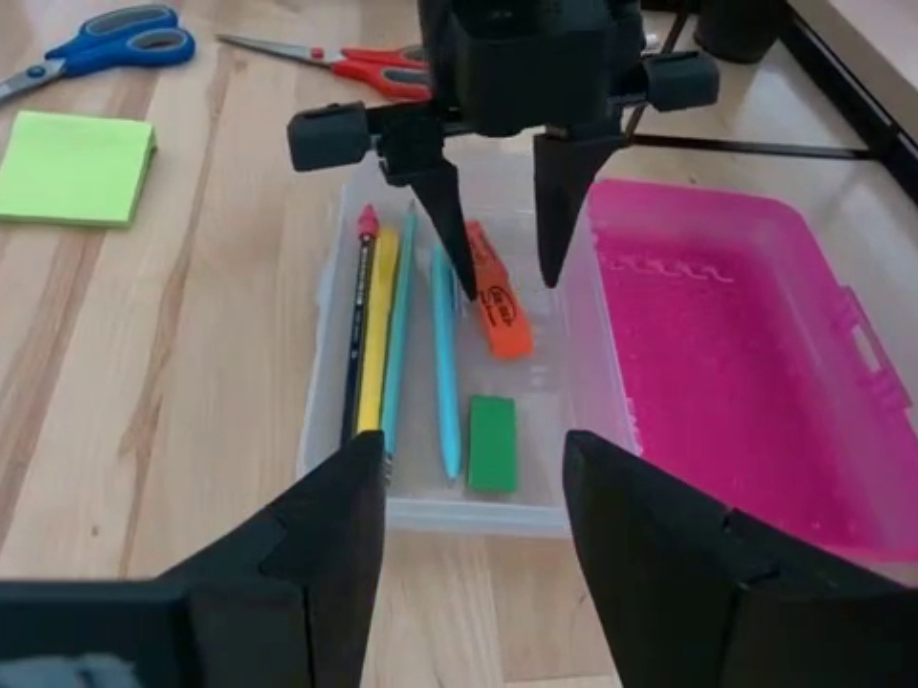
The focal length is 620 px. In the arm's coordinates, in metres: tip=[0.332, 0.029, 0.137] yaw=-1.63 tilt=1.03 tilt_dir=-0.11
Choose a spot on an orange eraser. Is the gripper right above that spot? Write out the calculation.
Orange eraser: pixel (498, 293)
Spot straight below the gripper: (405, 650)
Offset right in the picture ≈ 0.045 m
Offset up in the picture ≈ 0.170 m
Picture right, in the arm's axes = (cos(yaw), sin(yaw)) = (cos(-1.63), sin(-1.63)) = (-0.059, -0.998)
Picture up, in the arm's axes = (-sin(yaw), cos(yaw)) = (0.998, -0.059)
Move = offset right * picture right + offset up * picture up = 0.045 * (-0.059, -0.998) + 0.170 * (0.998, -0.059) = (0.167, -0.055) m
New position = tip + move = (0.332, 0.029) + (0.167, -0.055) = (0.499, -0.026) m
Length of the move = sqrt(0.167^2 + (-0.055)^2) = 0.176 m
Lined up (within 0.02 m)? 0.176 >= 0.02, so no
